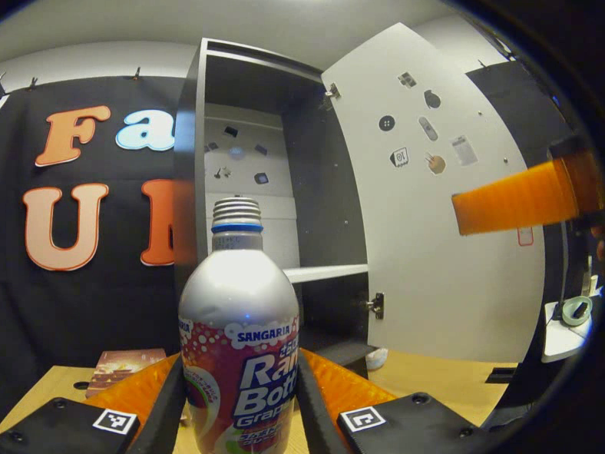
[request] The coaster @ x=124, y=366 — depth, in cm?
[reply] ~31.5 centimetres
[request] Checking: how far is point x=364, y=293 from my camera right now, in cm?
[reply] ~50.2 centimetres
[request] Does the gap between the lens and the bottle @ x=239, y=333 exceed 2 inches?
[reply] Yes
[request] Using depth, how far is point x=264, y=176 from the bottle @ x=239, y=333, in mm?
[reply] ~674 millimetres
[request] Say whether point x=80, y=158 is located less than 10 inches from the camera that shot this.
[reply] No
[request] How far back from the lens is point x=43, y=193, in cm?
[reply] ~42.9 centimetres
